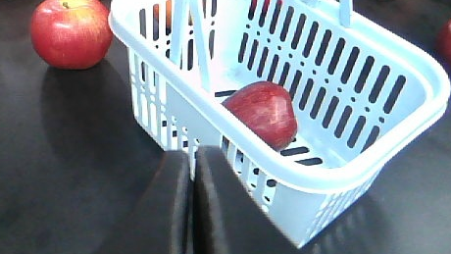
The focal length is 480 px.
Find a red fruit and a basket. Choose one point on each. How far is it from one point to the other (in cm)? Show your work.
Red fruit: at (261, 104), depth ≈ 47.0 cm
Basket: at (248, 24), depth ≈ 55.8 cm
Difference across the image ≈ 8.6 cm
Depth difference = 55.8 − 47.0 = 8.8 cm
Total distance = √(difference across the image² + depth difference²) = √(8.6² + 8.8²) = 12.3 cm
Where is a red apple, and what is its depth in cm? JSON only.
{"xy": [70, 30], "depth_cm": 54.2}
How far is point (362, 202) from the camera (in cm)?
47.9
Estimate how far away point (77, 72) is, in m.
0.59
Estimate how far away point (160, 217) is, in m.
0.08
